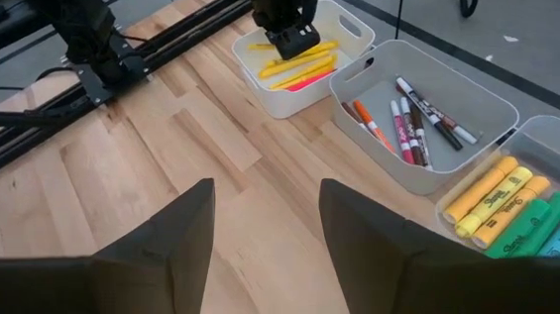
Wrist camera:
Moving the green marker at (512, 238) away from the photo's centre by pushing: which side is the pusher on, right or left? left
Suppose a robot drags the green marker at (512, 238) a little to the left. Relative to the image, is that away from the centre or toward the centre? toward the centre
